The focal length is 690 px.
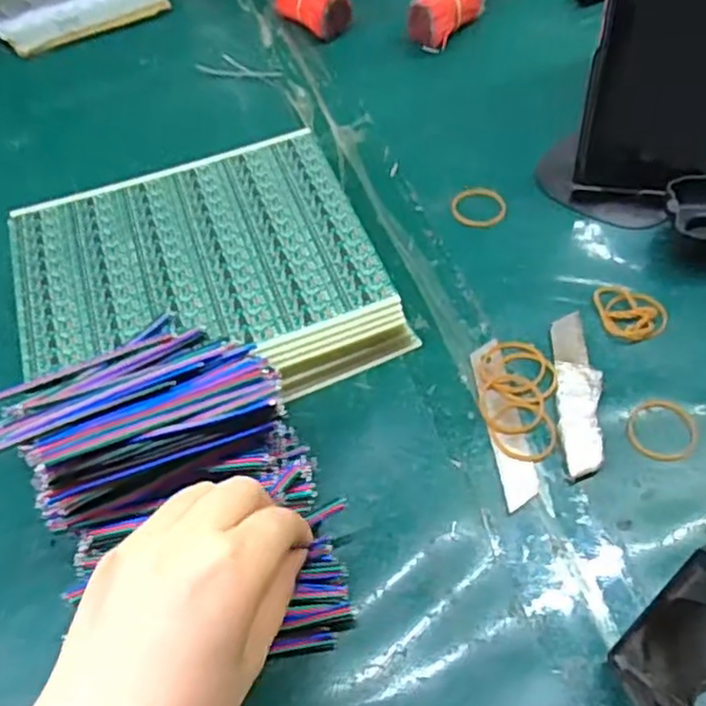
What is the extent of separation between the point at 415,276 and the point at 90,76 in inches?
13.85

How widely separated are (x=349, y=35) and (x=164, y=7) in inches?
7.10

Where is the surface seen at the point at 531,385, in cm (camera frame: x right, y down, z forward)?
(9.3, 1.7, 35.6)

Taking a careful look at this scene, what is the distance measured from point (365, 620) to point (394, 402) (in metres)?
0.115

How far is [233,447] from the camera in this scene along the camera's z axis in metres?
0.300

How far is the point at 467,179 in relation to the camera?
1.516 feet

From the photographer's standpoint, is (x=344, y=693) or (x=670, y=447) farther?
(x=670, y=447)

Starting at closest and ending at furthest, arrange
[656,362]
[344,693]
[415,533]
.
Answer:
1. [344,693]
2. [415,533]
3. [656,362]

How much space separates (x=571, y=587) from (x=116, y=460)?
201 mm

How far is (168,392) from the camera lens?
0.300 meters

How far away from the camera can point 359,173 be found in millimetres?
476

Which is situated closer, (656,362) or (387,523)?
(387,523)

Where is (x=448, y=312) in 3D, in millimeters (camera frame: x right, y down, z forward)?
(54, -23, 394)

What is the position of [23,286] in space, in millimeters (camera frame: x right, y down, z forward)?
(-186, -37, 397)

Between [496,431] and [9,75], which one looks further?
[9,75]

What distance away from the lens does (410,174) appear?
471mm

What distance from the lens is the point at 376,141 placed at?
496 mm

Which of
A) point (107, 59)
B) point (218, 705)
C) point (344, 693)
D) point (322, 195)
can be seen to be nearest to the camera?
point (218, 705)

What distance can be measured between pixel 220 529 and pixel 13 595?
5.71 inches

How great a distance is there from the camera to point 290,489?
0.301m

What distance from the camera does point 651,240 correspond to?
16.06 inches

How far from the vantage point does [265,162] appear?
447 millimetres

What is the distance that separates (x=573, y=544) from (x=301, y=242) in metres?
0.218
